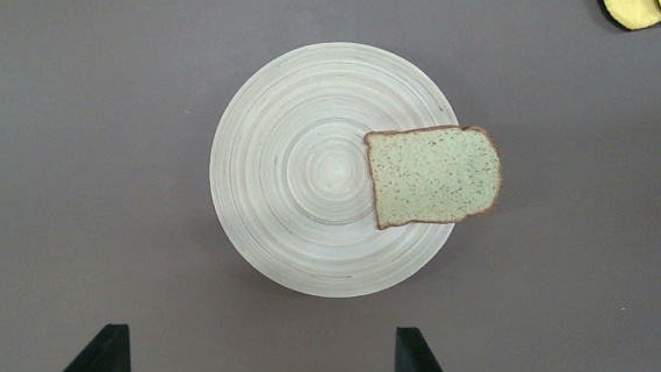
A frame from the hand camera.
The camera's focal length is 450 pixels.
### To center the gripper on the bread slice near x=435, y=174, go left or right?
right

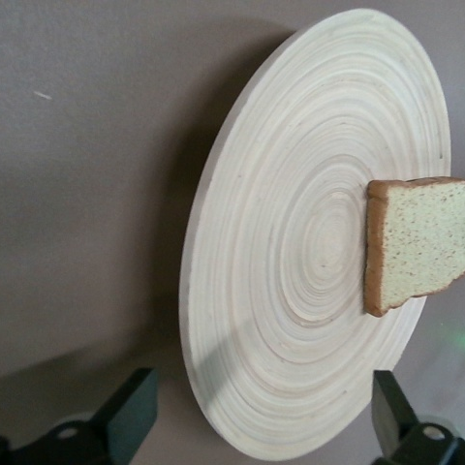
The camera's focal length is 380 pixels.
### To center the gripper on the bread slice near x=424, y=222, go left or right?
right

